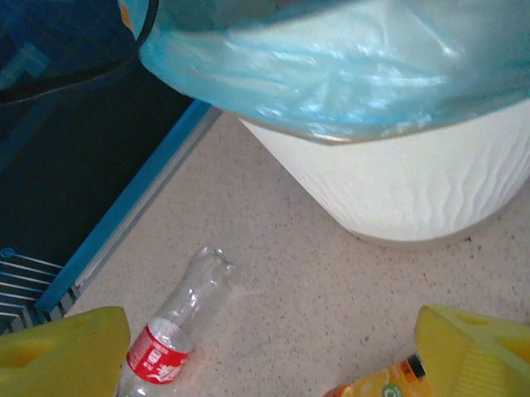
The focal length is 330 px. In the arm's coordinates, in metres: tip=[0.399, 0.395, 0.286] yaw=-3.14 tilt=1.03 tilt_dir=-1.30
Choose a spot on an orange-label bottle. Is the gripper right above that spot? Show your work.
Orange-label bottle: at (403, 380)
Spot straight below the gripper: (387, 364)
Error right in the image ≈ 0.016 m
Error up in the image ≈ -0.014 m
Image right, in the arm's axes = (cos(yaw), sin(yaw)) = (cos(-3.14), sin(-3.14)) = (-1.000, -0.002)
Image up, in the arm's axes = (-sin(yaw), cos(yaw)) = (0.002, -1.000)
Move = error right × image right + error up × image up = 0.016 × (-1.000, -0.002) + (-0.014) × (0.002, -1.000) = (-0.016, 0.014) m
Target = tip + move = (0.399, 0.395) + (-0.016, 0.014) = (0.383, 0.409) m
Length of the move = √((-0.016)² + 0.014²) = 0.021 m
Lined up (within 0.02 m)? 0.021 ≥ 0.02, so no
